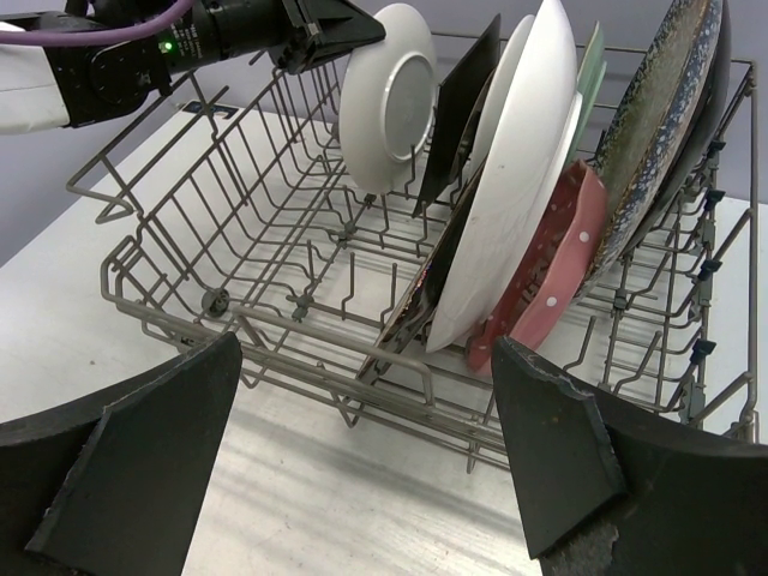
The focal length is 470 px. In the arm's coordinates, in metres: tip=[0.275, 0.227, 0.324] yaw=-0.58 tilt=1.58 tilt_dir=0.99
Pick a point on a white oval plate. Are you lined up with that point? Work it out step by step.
White oval plate: pixel (510, 203)
Spot straight below the gripper: (426, 551)
Gap right in the picture: about 0.063 m
Gap up in the picture: about 0.097 m
Picture right, in the arm's axes = (cos(yaw), sin(yaw)) = (cos(-0.58), sin(-0.58)) = (0.836, -0.548)
Picture up, in the arm's axes = (-sin(yaw), cos(yaw)) = (0.548, 0.836)
Move = gap right * picture right + gap up * picture up = 0.063 * (0.836, -0.548) + 0.097 * (0.548, 0.836) = (0.106, 0.047) m
Target = tip + move = (0.275, 0.227) + (0.106, 0.047) = (0.381, 0.274) m
Distance to move = sqrt(0.106^2 + 0.047^2) = 0.116 m
Lined up (within 0.02 m)? 0.116 >= 0.02, so no
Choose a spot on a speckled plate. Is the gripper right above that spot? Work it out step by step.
Speckled plate: pixel (689, 47)
Spot straight below the gripper: (426, 551)
Gap right in the picture: about 0.176 m
Gap up in the picture: about 0.189 m
Picture right, in the arm's axes = (cos(yaw), sin(yaw)) = (cos(-0.58), sin(-0.58)) = (0.836, -0.548)
Picture up, in the arm's axes = (-sin(yaw), cos(yaw)) = (0.548, 0.836)
Move = gap right * picture right + gap up * picture up = 0.176 * (0.836, -0.548) + 0.189 * (0.548, 0.836) = (0.251, 0.062) m
Target = tip + move = (0.275, 0.227) + (0.251, 0.062) = (0.526, 0.289) m
Distance to move = sqrt(0.251^2 + 0.062^2) = 0.259 m
Lined up (within 0.02 m)? 0.259 >= 0.02, so no
